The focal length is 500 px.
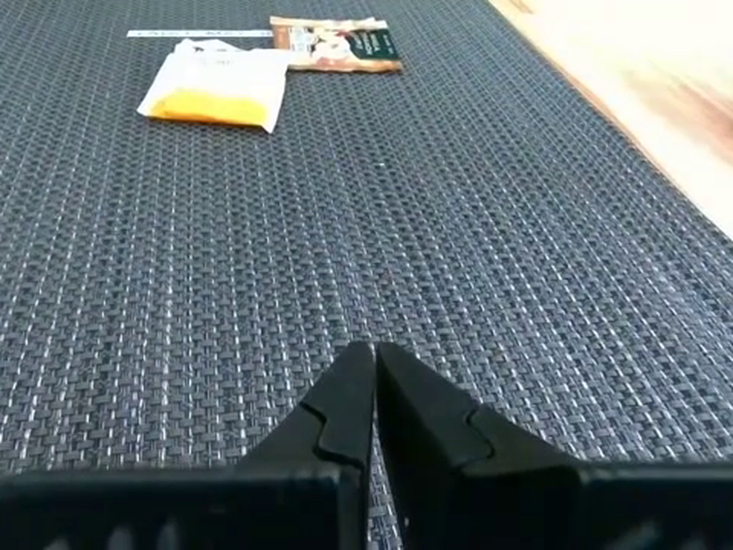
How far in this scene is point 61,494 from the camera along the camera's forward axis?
3.3cm

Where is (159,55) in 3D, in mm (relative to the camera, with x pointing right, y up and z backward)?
(-124, 131, -287)

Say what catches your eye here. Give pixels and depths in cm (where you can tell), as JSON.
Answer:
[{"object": "thin white strip", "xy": [194, 34]}, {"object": "tan sachet", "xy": [335, 43], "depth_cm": 31.2}, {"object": "orange sachet", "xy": [217, 87], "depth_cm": 25.2}]

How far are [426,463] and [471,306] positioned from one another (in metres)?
0.120

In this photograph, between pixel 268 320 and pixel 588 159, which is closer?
pixel 268 320

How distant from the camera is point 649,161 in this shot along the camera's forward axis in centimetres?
26.3

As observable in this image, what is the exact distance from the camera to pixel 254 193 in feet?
0.696

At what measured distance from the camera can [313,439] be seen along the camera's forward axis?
0.063 meters

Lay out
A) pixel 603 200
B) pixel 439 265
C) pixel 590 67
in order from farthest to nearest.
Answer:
pixel 590 67
pixel 603 200
pixel 439 265

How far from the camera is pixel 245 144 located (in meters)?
0.236

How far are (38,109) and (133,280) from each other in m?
0.135

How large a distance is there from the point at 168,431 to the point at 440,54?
0.288m

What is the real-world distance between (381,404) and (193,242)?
0.127 metres

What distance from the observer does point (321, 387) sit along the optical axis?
0.080 metres

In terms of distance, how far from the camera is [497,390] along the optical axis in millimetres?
161

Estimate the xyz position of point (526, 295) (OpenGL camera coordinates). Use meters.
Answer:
(0.059, -0.008, -0.190)

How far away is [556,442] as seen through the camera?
0.151 m

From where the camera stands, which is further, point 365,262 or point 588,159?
point 588,159
